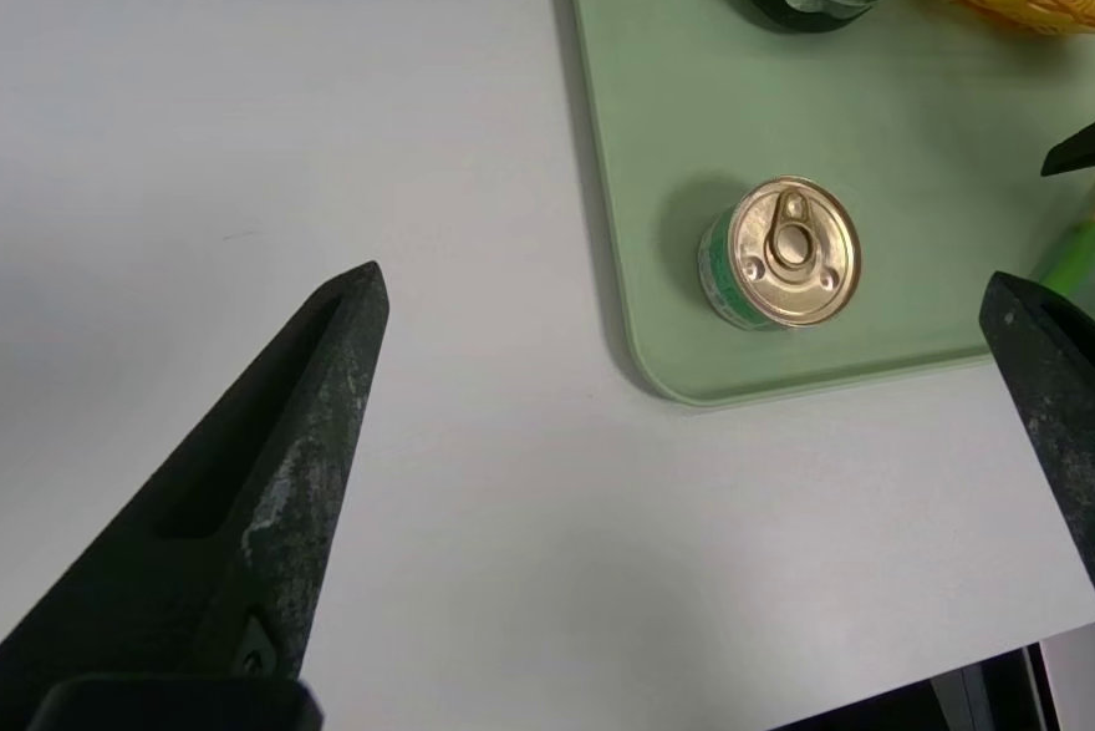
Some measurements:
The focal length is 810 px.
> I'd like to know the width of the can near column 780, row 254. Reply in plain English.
The breadth of the can near column 780, row 254 is about 0.070 meters.
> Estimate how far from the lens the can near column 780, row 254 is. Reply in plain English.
From the lens, the can near column 780, row 254 is about 0.341 meters away.
